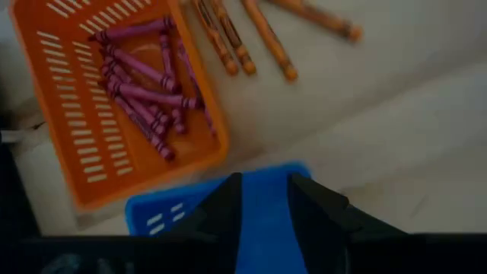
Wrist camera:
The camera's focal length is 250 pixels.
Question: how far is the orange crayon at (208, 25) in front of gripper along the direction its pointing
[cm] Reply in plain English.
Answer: Ignoring sideways offset, the orange crayon at (208, 25) is ahead of the fingertips along the tool axis by 11.4 centimeters.

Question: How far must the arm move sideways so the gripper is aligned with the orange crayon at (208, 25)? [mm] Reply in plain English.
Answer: The arm's lateral step to align the jaws with the orange crayon at (208, 25) is 39 millimeters to the left.

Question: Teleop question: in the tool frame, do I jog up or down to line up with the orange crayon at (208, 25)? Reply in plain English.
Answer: To aim directly at the orange crayon at (208, 25), the end effector must shift, in its own frame, up.

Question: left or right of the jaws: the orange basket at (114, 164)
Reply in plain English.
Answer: In this image, the orange basket at (114, 164) sits on the gripper's left.

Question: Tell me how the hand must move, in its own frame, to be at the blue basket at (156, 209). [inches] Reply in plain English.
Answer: The TCP reaches the blue basket at (156, 209) after a tool-frame translation of 2.7 inches to the left, 1.6 inches down and 1.5 inches forward.

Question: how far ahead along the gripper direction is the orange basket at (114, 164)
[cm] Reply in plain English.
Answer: The approach-axis offset between the TCP and the orange basket at (114, 164) is 7.9 centimeters.

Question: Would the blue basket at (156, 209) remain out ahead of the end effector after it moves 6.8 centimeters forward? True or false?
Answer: false

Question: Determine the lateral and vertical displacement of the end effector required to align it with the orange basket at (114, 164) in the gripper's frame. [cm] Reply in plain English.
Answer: To line the gripper up with the orange basket at (114, 164) in its own frame, it should move 11.4 centimeters to the left and 3.0 centimeters down.

